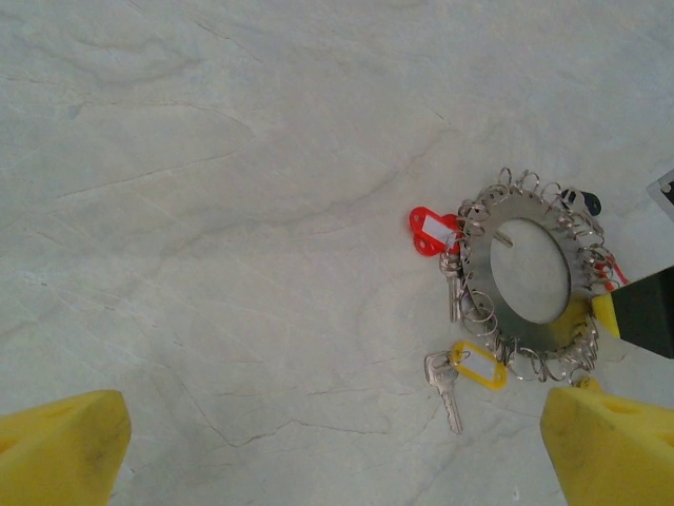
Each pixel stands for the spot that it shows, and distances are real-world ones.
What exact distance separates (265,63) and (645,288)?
30.7 centimetres

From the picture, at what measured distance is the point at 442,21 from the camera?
0.37 metres

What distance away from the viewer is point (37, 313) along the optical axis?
200mm

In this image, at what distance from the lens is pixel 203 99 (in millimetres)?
264

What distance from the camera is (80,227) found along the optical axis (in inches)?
8.55

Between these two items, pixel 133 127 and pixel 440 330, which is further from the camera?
pixel 440 330

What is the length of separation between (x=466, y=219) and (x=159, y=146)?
8.55 inches

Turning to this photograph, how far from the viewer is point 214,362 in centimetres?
22.4

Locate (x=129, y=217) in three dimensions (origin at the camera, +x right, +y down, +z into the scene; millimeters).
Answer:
(-112, -20, 227)

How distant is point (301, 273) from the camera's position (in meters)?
0.26

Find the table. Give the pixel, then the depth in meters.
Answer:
[212, 211], 0.246 meters

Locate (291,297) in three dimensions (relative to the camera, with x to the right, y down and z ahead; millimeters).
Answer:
(-24, 26, 250)

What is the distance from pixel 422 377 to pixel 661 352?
0.554 feet

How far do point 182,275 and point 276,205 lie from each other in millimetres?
72

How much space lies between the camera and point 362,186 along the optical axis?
0.957 feet

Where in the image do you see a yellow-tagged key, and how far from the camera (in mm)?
[473, 367], 281 mm

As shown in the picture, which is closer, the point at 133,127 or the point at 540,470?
the point at 133,127

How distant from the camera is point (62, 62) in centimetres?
23.7

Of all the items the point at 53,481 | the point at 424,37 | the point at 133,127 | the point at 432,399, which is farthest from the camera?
the point at 424,37
